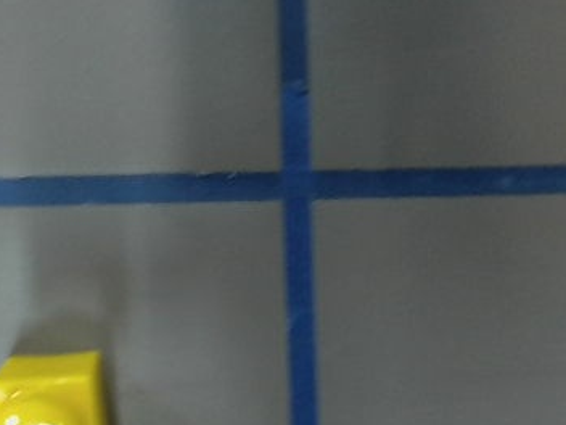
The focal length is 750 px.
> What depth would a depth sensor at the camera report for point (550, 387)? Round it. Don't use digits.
Twenty-seven centimetres.
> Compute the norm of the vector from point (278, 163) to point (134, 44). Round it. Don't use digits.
Six centimetres.
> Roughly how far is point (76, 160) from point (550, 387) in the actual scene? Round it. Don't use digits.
Eighteen centimetres.
